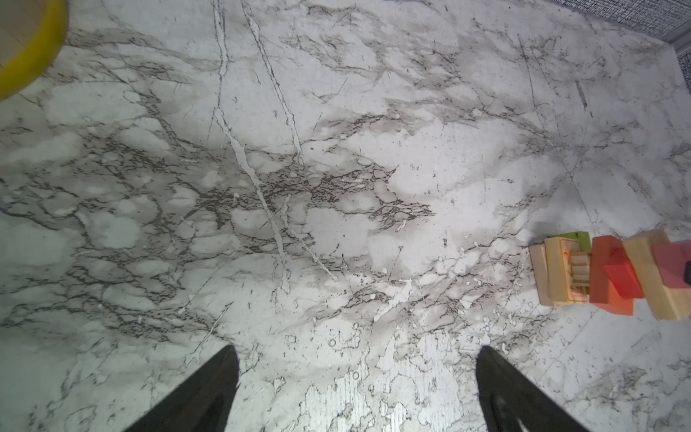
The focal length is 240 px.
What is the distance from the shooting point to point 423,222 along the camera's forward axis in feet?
0.778

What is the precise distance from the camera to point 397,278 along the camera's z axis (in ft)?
0.718

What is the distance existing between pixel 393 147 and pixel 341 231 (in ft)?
0.325

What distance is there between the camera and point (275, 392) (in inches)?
6.95

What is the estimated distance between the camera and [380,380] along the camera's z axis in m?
0.198

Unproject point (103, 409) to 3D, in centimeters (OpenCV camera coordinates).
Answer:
(-15.8, 10.9, 15.1)

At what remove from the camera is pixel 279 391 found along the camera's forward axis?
0.177 meters

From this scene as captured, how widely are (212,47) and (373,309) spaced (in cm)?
25.9

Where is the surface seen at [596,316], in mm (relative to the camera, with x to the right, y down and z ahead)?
(273, 100, 273)

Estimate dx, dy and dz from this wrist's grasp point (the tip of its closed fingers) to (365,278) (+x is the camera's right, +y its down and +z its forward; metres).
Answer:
(0.009, -0.005, 0.117)

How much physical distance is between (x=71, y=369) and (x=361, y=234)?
0.210m

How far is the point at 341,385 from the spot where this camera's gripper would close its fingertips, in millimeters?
118

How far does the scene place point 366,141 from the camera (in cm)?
23.8

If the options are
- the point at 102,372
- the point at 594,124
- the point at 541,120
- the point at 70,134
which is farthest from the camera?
the point at 594,124

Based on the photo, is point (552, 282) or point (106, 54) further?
point (552, 282)

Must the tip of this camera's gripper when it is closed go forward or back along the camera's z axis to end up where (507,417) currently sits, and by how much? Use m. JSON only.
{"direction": "back", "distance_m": 0.033}

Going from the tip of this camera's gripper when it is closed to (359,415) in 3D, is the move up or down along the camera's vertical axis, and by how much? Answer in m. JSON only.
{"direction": "down", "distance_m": 0.091}

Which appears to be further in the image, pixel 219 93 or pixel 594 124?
pixel 594 124

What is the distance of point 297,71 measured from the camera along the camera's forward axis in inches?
9.18

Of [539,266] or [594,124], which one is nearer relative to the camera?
[539,266]

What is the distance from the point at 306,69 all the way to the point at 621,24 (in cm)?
62.2

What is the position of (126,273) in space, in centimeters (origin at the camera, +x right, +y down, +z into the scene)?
(-15.9, 3.4, 16.7)

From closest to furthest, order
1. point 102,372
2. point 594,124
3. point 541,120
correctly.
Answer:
1. point 102,372
2. point 541,120
3. point 594,124

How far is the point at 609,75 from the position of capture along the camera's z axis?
0.376 meters

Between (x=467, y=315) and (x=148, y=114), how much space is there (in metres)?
0.318

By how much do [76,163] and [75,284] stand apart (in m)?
0.080

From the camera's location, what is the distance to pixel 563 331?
10.09 inches
